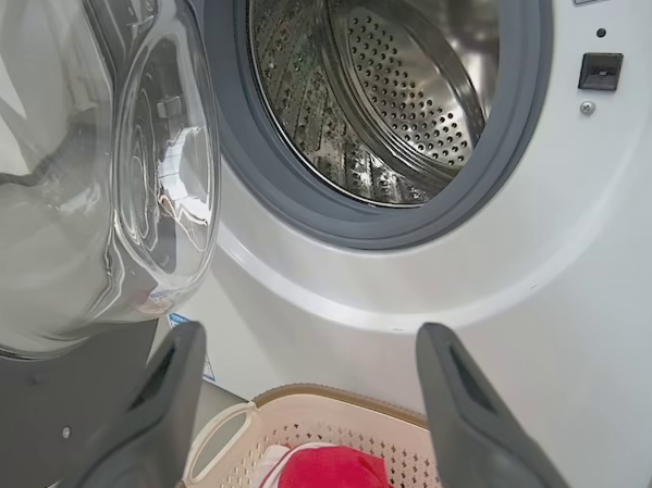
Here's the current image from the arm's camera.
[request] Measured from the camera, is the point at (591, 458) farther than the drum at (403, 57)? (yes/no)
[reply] No
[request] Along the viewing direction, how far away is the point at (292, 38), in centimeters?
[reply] Depth: 73.0cm.
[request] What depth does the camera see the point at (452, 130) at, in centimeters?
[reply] 78.8cm.
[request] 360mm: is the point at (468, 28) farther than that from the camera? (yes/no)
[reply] Yes
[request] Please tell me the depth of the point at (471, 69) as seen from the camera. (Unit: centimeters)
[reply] It's about 75.3cm away.
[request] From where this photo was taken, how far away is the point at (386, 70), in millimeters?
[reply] Roughly 801mm.
